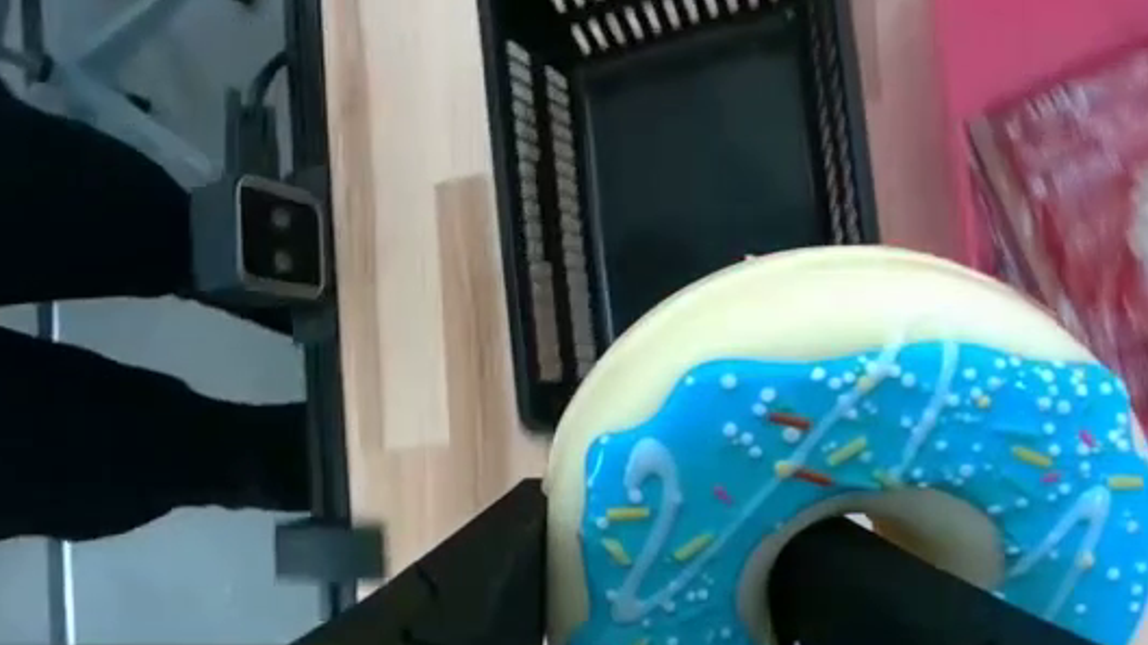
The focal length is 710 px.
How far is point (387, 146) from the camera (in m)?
0.309
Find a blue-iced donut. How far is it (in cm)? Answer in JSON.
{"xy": [860, 507], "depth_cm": 8.2}
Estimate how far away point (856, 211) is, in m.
0.200
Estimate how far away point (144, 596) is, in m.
1.241
